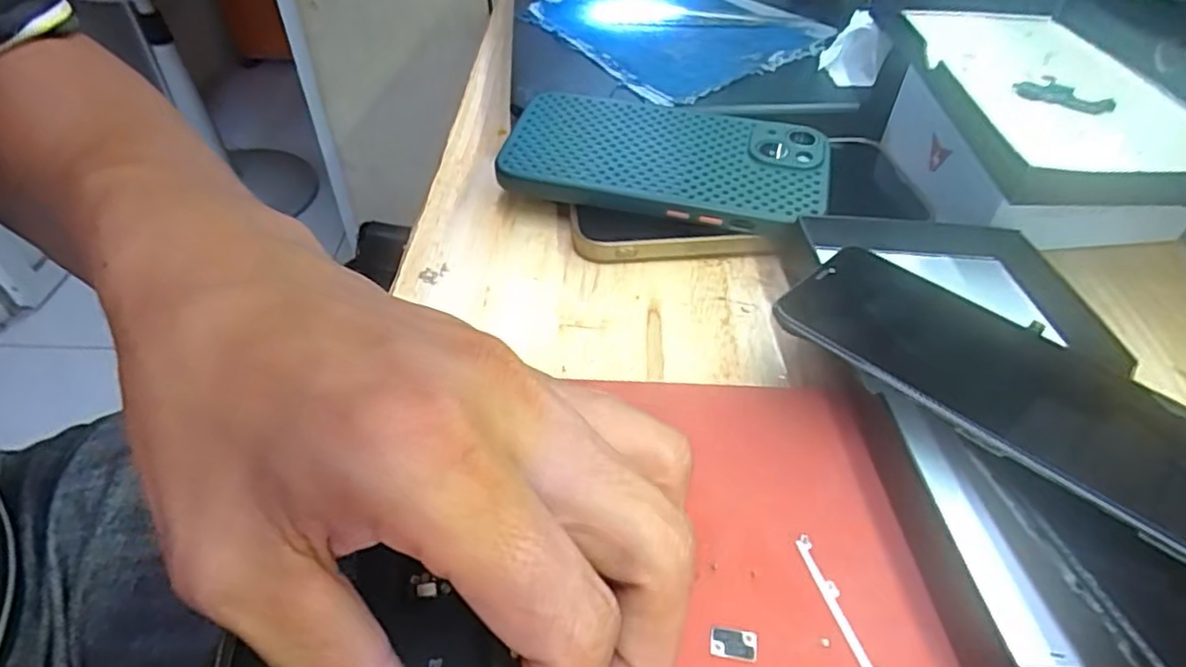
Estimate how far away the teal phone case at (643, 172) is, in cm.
30.7
